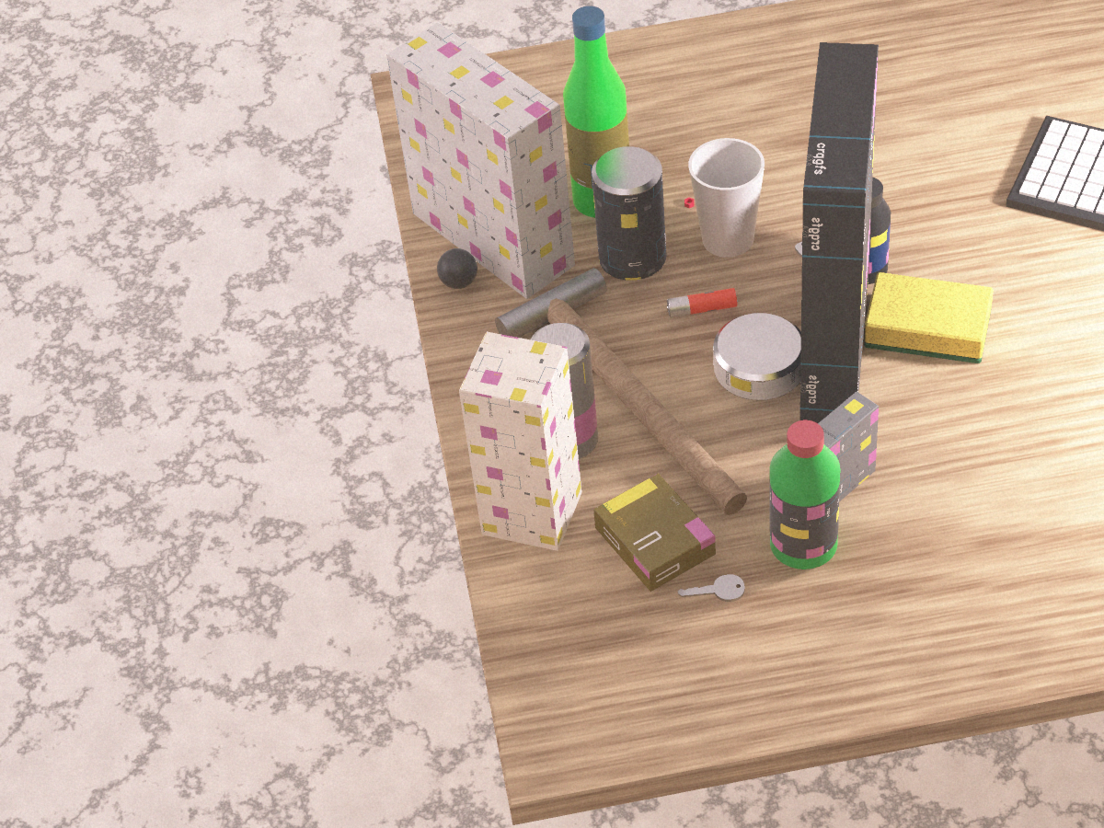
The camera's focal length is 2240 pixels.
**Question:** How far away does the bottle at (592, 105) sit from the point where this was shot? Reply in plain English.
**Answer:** 7.0 ft from the camera.

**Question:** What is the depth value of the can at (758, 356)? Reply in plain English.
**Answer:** About 6.7 ft from the camera.

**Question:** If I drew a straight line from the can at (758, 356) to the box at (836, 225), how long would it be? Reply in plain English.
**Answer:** They're about 0.8 ft apart.

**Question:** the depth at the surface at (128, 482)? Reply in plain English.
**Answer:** It's about 9.7 ft away.

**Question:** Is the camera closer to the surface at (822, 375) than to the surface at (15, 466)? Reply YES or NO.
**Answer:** YES.

